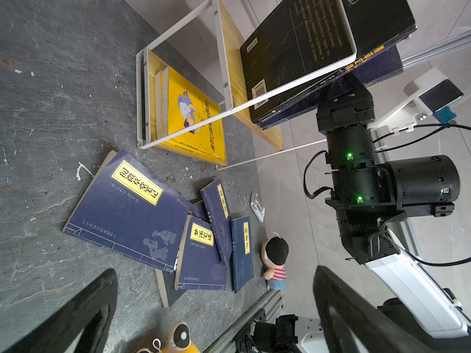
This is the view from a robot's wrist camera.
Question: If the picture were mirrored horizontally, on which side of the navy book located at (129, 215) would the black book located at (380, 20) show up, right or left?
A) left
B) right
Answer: A

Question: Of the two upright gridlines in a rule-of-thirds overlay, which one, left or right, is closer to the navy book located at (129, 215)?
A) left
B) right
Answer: A

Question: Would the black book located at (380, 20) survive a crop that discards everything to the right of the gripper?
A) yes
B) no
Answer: B

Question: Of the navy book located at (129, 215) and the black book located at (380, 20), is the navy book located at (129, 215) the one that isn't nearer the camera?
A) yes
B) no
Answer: A

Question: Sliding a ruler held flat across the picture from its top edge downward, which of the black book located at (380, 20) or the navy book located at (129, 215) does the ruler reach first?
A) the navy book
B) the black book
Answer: B

